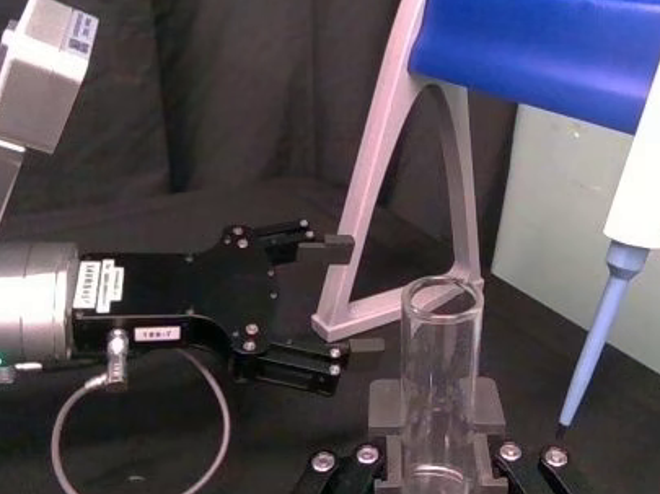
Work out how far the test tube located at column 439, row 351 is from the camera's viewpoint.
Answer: 0.135 m
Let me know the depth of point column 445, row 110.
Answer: 0.480 m
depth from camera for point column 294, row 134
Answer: 0.813 m
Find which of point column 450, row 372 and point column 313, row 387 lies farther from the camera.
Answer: Point column 313, row 387
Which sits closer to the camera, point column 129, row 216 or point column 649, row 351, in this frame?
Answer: Point column 129, row 216
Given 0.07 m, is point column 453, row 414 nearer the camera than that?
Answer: Nope
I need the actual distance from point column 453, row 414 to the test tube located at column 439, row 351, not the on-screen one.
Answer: 0.016 m
